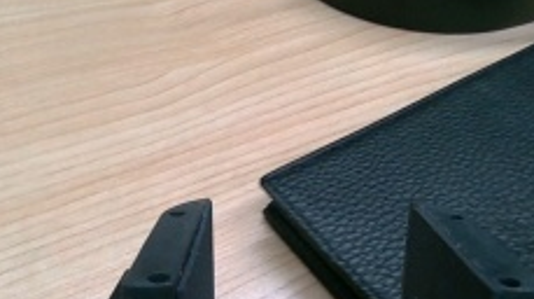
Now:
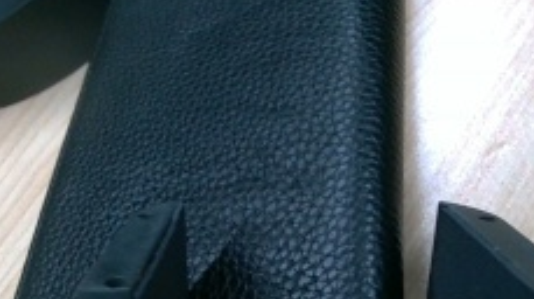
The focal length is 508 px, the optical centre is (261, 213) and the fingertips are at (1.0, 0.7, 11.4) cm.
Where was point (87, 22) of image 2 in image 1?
[488, 10]
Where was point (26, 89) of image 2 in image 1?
[406, 23]
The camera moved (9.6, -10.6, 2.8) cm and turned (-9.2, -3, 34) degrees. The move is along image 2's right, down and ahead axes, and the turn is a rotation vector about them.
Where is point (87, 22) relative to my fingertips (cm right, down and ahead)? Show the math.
Same point in image 1: (488, 10)
Lens distortion: small
With the camera's turn undone = (488, 10) rotated by (9.2, 3, -34) degrees = (346, -209)
Shift in x = 346 - 87 = 259 px
Pixels from centre = 346 - 261 = 85 px
Depth = (focal length * move right - pixels from centre * move ahead) / shift = (508 * 9.6 - 85 * 2.8) / 259 = (4876.8 - 238) / 259 = 4638.8 / 259 = 17.9 cm
Right of the camera = (x - centre x) * depth / focal length = (87 - 261) * 17.9 / 508 = -6.1 cm
Down from the camera = (y - centre y) * depth / focal length = (22 - 213) * 17.9 / 508 = -6.7 cm
Offset = (right, down, depth) - fingertips = (-6.1, -6.7, 17.9) - (1.0, 0.7, 11.4) = (-7.1, -7.4, 6.5) cm
Between the fingers? no
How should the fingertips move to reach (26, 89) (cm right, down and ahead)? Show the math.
Same point in image 1: (406, 23)
Lens distortion: small
With the camera's turn undone = (406, 23) rotated by (9.2, 3, -34) degrees = (278, -139)
Shift in x = 278 - 26 = 252 px
Pixels from centre = 278 - 261 = 17 px
Depth = (focal length * move right - pixels from centre * move ahead) / shift = (508 * 9.6 - 17 * 2.8) / 252 = (4876.8 - 47.6) / 252 = 4829.2 / 252 = 19.2 cm
Right of the camera = (x - centre x) * depth / focal length = (26 - 261) * 19.2 / 508 = -8.9 cm
Down from the camera = (y - centre y) * depth / focal length = (89 - 213) * 19.2 / 508 = -4.7 cm
Offset = (right, down, depth) - fingertips = (-8.9, -4.7, 19.2) - (1.0, 0.7, 11.4) = (-9.9, -5.4, 7.8) cm
Between the fingers? no
